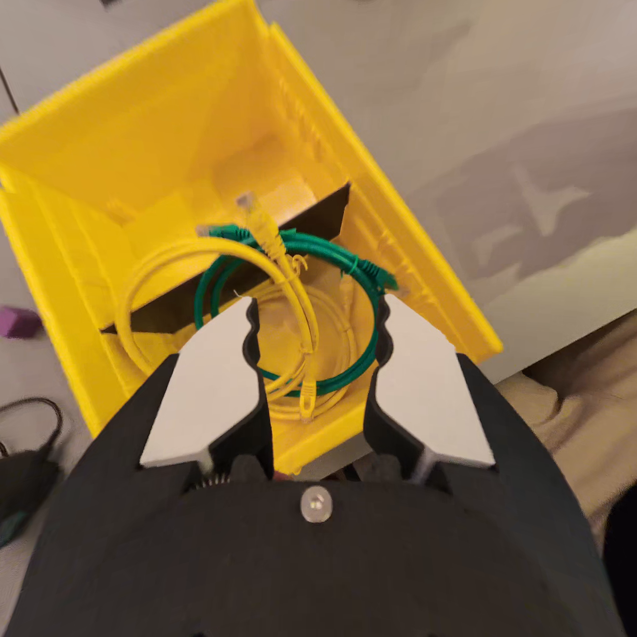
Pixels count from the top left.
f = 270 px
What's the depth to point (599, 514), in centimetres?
20.5 cm
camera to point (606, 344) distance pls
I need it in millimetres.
277 mm
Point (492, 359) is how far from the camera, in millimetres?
234 mm
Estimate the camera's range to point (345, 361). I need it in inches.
9.2 in
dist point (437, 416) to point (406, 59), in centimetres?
36.7 cm
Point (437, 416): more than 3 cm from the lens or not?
Yes
